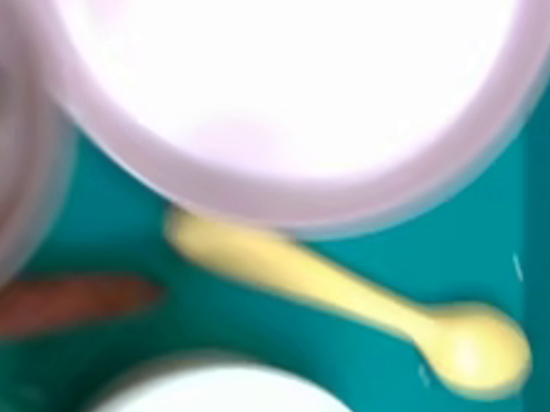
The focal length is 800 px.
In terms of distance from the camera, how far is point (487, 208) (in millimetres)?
310

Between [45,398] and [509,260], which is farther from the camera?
[509,260]

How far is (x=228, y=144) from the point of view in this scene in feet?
0.908

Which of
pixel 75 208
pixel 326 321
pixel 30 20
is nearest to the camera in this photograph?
pixel 30 20

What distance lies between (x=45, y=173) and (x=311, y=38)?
0.107 metres

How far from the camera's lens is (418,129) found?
0.291 metres

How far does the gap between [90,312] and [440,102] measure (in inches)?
5.65

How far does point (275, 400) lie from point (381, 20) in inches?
5.57

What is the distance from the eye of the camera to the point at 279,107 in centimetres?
28.0

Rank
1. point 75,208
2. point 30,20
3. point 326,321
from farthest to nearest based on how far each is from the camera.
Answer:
point 326,321 > point 75,208 > point 30,20

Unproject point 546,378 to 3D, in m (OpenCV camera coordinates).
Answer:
(0.112, 0.071, 0.322)

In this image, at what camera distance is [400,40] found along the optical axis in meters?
0.286

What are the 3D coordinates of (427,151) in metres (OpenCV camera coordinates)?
(0.055, -0.019, 0.288)

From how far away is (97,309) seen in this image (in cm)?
26.6

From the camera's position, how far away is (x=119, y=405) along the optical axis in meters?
0.258

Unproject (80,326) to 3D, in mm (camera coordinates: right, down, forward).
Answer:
(-67, 42, 279)

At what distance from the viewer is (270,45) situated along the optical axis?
275mm

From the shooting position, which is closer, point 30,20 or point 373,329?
point 30,20

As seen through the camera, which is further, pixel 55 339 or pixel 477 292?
pixel 477 292

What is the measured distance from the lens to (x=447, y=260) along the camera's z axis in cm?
31.0

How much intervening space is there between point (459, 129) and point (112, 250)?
0.426 feet

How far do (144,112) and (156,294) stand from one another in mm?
62

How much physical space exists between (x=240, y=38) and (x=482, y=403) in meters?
0.177
